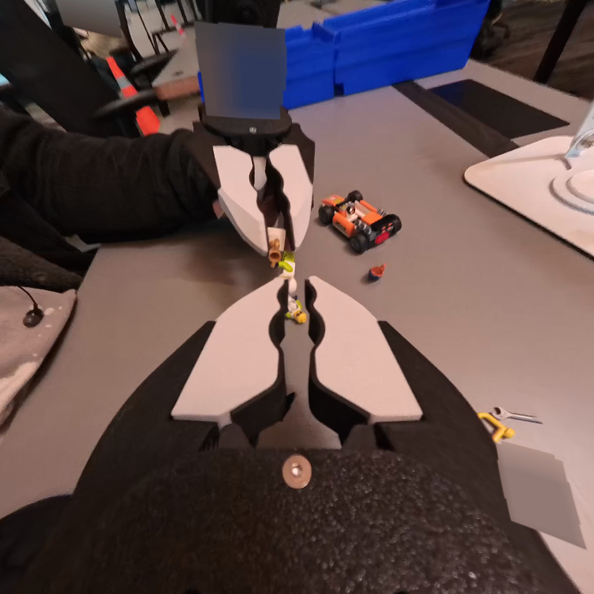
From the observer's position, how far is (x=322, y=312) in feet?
0.329

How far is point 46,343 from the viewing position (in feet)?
0.783

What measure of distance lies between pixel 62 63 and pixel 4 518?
1308mm

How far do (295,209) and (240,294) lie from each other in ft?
0.399

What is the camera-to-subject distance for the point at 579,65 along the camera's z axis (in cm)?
203.9

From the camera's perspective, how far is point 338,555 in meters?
0.040

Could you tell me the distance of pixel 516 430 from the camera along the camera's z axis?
15.9 centimetres

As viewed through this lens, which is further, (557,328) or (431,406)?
(557,328)

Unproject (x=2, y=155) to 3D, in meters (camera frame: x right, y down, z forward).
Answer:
(-0.331, -0.159, 0.280)

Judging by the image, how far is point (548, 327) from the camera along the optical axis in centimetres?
19.3

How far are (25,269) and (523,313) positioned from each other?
1.568ft

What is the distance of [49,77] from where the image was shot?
0.766m

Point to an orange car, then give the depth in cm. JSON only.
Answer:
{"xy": [360, 221], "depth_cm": 26.0}

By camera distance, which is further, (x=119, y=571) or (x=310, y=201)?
(x=310, y=201)

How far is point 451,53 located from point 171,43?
17.799 feet

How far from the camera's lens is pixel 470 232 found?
26.4cm

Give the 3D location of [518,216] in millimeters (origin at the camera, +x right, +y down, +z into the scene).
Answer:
(236, -86, 265)

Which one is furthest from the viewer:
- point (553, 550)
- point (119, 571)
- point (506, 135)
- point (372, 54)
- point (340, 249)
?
point (372, 54)

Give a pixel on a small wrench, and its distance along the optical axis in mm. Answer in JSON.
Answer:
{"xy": [514, 416], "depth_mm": 162}
